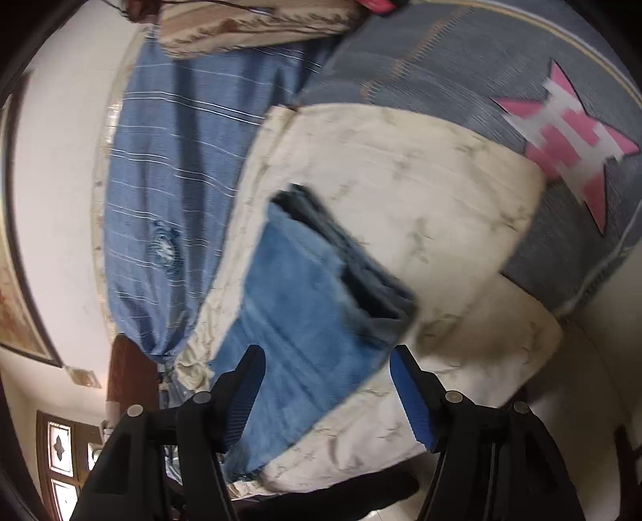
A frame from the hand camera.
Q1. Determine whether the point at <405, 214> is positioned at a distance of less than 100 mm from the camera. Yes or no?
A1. No.

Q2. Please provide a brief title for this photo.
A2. Folded Jeans on a Patchwork Cover

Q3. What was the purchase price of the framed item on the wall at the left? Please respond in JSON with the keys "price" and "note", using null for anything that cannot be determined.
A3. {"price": null, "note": "The price cannot be determined from the photo."}

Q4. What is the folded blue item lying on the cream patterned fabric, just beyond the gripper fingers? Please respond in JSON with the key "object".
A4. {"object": "folded denim jeans"}

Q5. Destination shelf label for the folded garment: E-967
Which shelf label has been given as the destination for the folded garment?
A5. The destination shelf label is E-967.

